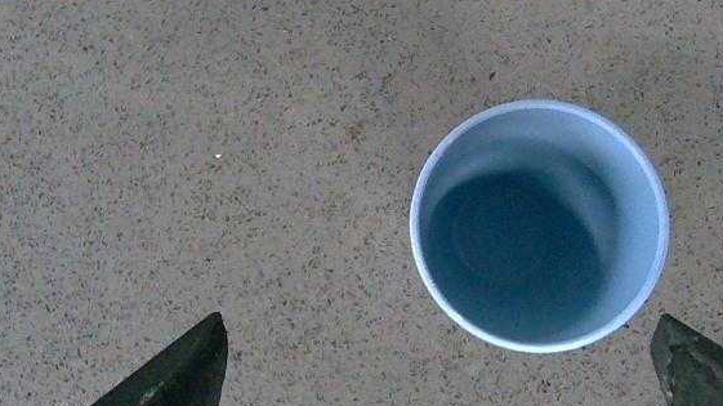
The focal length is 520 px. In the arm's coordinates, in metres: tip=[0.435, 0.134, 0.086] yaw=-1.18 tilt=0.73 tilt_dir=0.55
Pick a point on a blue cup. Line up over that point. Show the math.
Blue cup: pixel (539, 228)
Where the gripper would land: (442, 327)
Offset right in the image ≈ 0.048 m
Offset up in the image ≈ 0.049 m
Image right, in the arm's axes = (cos(yaw), sin(yaw)) = (cos(-1.18), sin(-1.18)) = (0.381, -0.925)
Image up, in the arm's axes = (-sin(yaw), cos(yaw)) = (0.925, 0.381)
Move = offset right × image right + offset up × image up = 0.048 × (0.381, -0.925) + 0.049 × (0.925, 0.381) = (0.064, -0.026) m
Goal = tip + move = (0.435, 0.134) + (0.064, -0.026) = (0.499, 0.108) m
Distance to move = √(0.064² + (-0.026)²) = 0.069 m
Lined up to begin with (within 0.02 m)? 0.069 ≥ 0.02, so no
